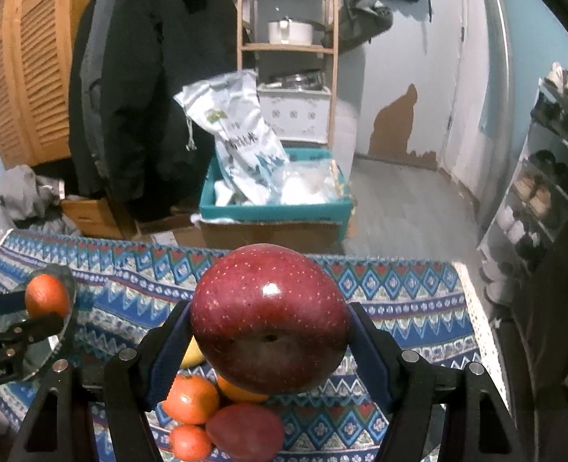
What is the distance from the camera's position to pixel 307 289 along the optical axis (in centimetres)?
9.1

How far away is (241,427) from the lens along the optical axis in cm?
17.0

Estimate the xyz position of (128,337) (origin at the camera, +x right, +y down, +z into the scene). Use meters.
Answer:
(-0.207, 0.142, 0.268)

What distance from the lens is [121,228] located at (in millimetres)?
865

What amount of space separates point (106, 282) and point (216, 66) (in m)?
0.613

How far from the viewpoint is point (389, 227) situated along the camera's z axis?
1.082m

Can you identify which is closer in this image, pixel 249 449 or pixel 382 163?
pixel 249 449

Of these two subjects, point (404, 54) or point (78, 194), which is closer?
point (78, 194)

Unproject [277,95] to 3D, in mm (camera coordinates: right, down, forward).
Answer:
(-13, -398, 660)

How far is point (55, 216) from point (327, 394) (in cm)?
117.4

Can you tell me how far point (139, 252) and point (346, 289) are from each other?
33.3 cm

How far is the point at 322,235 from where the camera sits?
603 mm

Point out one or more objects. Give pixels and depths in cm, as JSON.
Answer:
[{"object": "red apple", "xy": [269, 315], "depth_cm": 8.5}]

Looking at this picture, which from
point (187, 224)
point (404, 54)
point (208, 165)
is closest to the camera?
point (208, 165)

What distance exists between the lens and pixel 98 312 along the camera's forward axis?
10.69 inches

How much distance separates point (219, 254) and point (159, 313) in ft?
0.427

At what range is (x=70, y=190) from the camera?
2.686 feet

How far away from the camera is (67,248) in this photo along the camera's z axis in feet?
1.245
